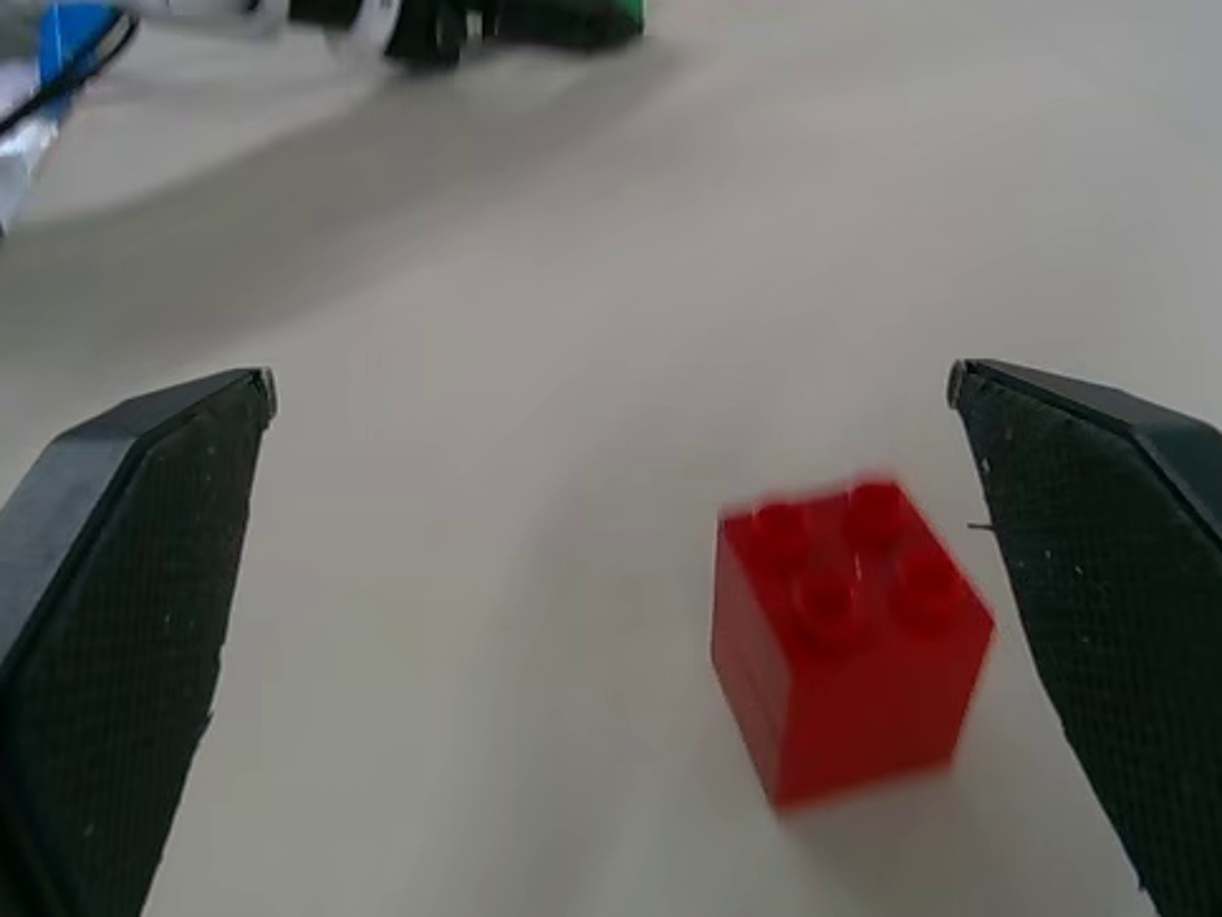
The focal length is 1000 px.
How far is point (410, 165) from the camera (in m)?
0.35
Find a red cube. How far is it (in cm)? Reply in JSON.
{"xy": [852, 632], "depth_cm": 14.1}
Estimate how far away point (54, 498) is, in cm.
6.9
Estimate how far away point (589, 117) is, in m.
0.38
